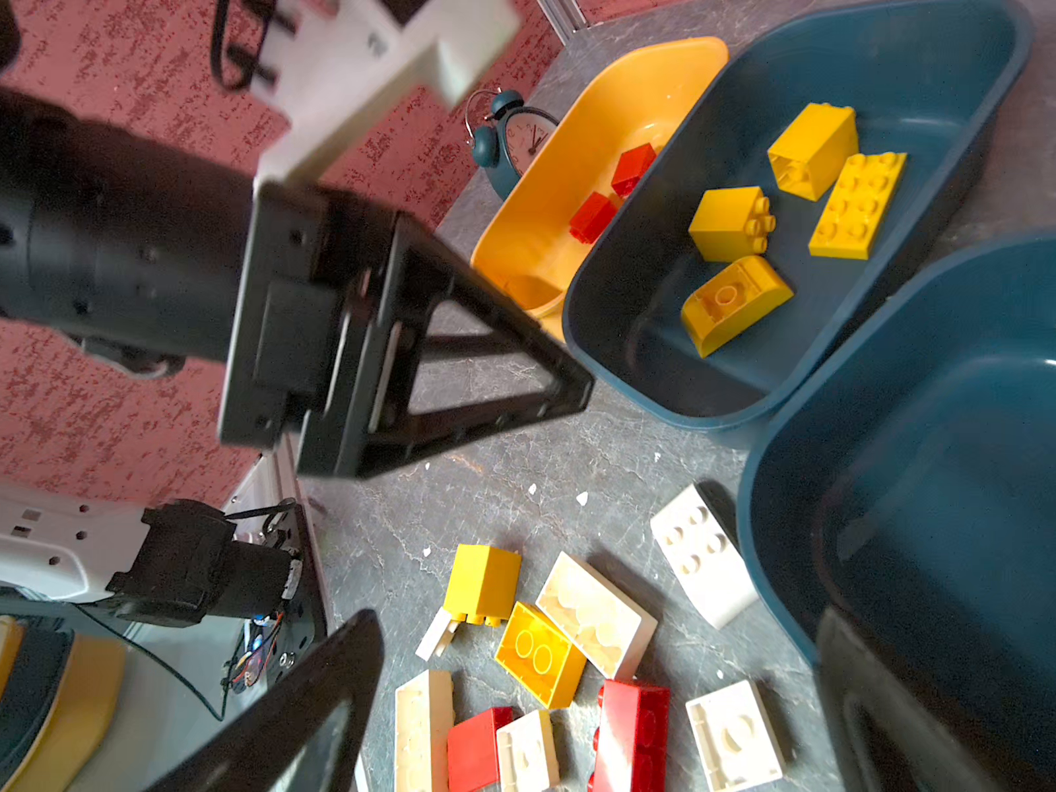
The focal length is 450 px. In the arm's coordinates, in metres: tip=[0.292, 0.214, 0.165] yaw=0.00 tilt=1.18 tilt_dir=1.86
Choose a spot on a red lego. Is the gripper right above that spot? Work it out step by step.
Red lego: at (470, 740)
Where the gripper would land: (781, 683)
Gap right in the picture ≈ -0.177 m
Gap up in the picture ≈ -0.020 m
Picture right, in the arm's axes = (cos(yaw), sin(yaw)) = (cos(0.00), sin(0.00)) = (1.000, 0.000)
Picture up, in the arm's axes = (-sin(yaw), cos(yaw)) = (0.000, 1.000)
Move = gap right × picture right + gap up × picture up = -0.177 × (1.000, 0.000) + (-0.020) × (0.000, 1.000) = (-0.177, -0.020) m
Goal = tip + move = (0.292, 0.214) + (-0.177, -0.020) = (0.115, 0.194) m
Length of the move = √((-0.177)² + (-0.020)²) = 0.178 m
Lined up (within 0.02 m)? 0.178 ≥ 0.02, so no
